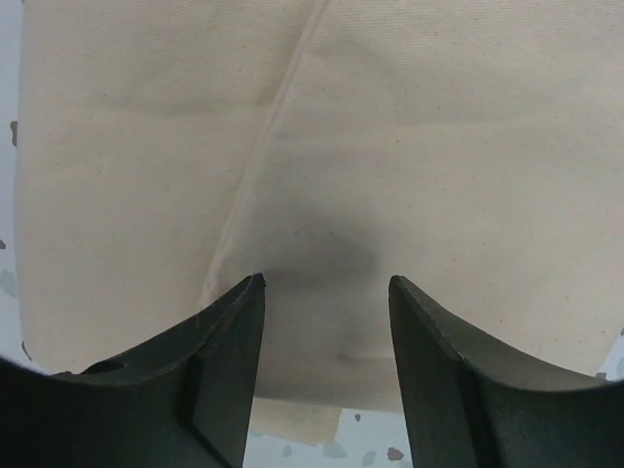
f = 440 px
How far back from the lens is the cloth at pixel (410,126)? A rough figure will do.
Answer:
The depth is 14 centimeters.
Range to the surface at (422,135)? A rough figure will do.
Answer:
It's about 15 centimeters away.
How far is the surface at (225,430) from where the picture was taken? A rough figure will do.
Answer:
The surface at (225,430) sits about 9 centimeters away.
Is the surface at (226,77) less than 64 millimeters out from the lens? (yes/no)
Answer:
No
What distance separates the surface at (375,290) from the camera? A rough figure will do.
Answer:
I'd estimate 17 centimeters.
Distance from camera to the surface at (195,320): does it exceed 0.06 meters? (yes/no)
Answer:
Yes
